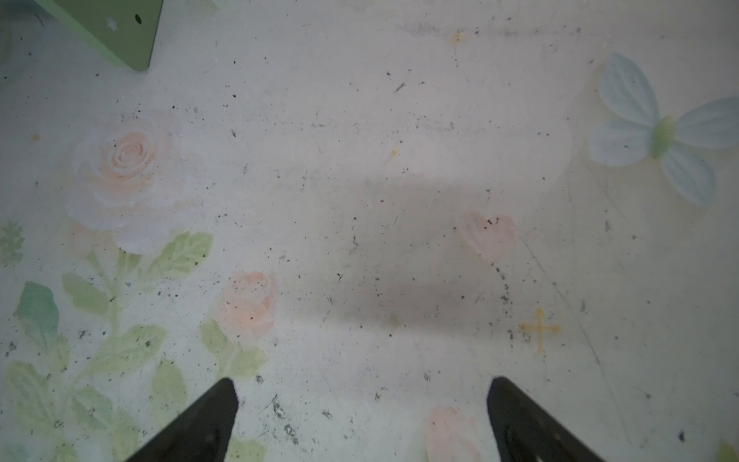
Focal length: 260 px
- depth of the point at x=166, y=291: 19.0 centimetres.
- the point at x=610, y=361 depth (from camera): 16.5 centimetres.
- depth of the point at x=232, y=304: 18.6 centimetres.
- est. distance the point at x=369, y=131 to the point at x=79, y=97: 25.0 centimetres.
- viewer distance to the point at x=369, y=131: 19.8 centimetres.
